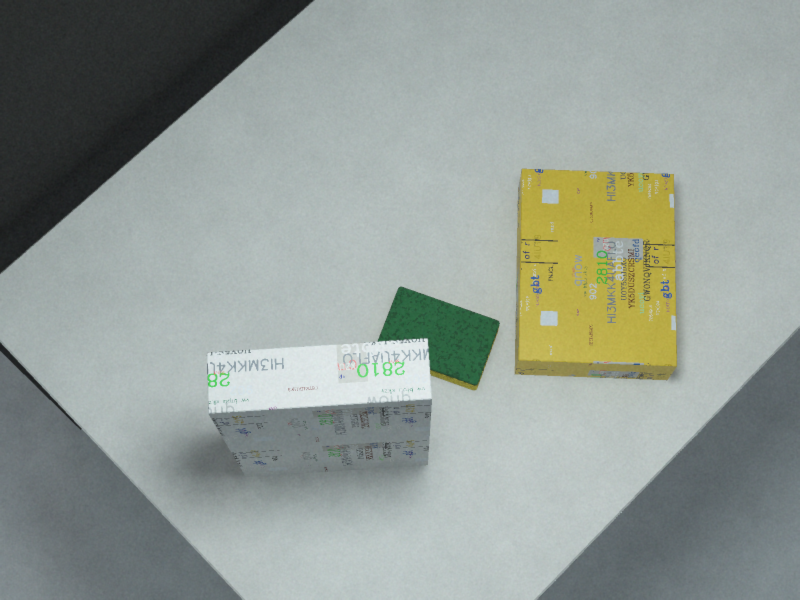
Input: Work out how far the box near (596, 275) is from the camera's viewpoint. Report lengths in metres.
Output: 1.52
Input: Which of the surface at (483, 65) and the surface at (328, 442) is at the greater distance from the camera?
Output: surface at (483, 65)
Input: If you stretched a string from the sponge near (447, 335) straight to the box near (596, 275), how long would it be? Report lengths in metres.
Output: 0.17
